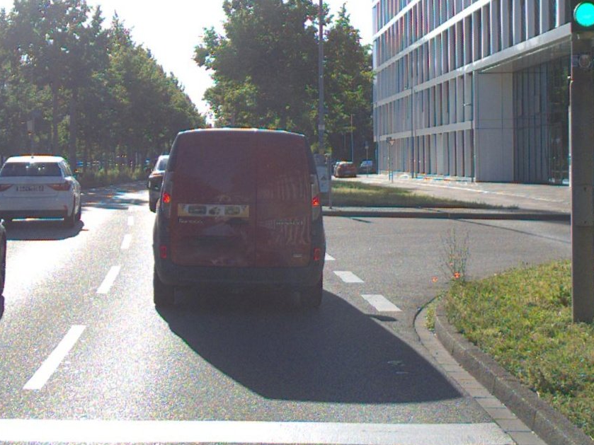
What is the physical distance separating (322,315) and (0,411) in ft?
15.8

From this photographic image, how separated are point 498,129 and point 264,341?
62.0 metres

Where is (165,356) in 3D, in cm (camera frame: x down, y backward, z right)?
(97, -884, -101)

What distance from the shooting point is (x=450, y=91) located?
78.1 m

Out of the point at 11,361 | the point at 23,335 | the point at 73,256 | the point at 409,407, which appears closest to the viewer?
the point at 409,407

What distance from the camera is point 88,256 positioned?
17.2m

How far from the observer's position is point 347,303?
1227cm

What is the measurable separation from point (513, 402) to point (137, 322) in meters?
4.32

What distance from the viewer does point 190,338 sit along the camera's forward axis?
9685mm

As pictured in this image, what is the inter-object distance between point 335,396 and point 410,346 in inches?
86.8

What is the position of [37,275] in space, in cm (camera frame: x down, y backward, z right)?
(63, -1444, -327)

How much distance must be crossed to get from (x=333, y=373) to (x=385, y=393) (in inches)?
27.5

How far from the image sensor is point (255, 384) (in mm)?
7741

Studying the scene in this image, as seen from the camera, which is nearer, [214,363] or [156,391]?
[156,391]

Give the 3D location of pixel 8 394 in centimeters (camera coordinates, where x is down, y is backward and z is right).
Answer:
(104, -734, -184)

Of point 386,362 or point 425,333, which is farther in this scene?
point 425,333

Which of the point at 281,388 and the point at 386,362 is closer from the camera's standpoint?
the point at 281,388

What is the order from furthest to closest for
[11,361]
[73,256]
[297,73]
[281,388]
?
[297,73], [73,256], [11,361], [281,388]

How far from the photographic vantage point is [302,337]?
9913 mm

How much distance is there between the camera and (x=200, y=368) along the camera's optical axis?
27.3 ft

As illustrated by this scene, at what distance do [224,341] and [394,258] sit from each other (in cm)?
826

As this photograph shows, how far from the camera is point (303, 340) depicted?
9.69 metres

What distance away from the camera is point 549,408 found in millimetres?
6647
